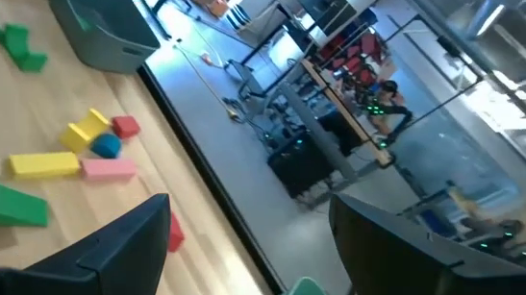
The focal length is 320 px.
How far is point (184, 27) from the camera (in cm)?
360.1
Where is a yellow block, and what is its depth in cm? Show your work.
Location: (52, 164)
Endpoints: (12, 167), (78, 163)
Size in the image = √((78 - 12)² + (167 - 163)²) = 66 px
Actual size ≈ 6.9 cm
Depth = focal length · actual size / size in the image = 320 · 6.9 / 66 = 33.5 cm
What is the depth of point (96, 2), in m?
0.636
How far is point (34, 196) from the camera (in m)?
0.319
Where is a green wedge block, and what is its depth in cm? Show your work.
Location: (13, 208)
Endpoints: (11, 224), (21, 192)
Size in the image = √((21 - 11)² + (224 - 192)²) = 34 px
Actual size ≈ 3.1 cm
Depth = focal length · actual size / size in the image = 320 · 3.1 / 34 = 29.2 cm
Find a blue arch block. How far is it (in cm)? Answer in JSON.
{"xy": [106, 145], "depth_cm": 42.4}
